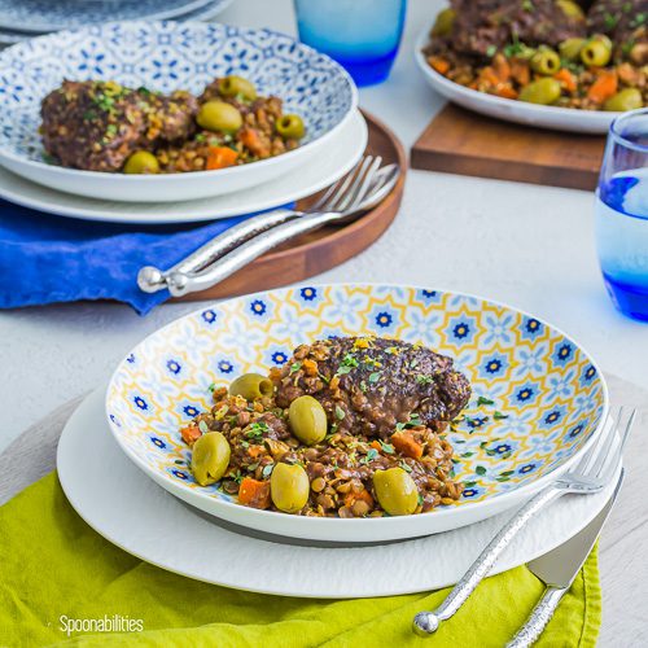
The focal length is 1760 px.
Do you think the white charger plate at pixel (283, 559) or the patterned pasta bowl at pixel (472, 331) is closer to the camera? The white charger plate is in front.
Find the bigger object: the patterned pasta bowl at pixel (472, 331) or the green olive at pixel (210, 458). That would be the patterned pasta bowl.
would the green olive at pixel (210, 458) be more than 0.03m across No.
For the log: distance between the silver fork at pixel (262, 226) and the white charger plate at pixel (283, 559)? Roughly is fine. Estimated: 0.33m.
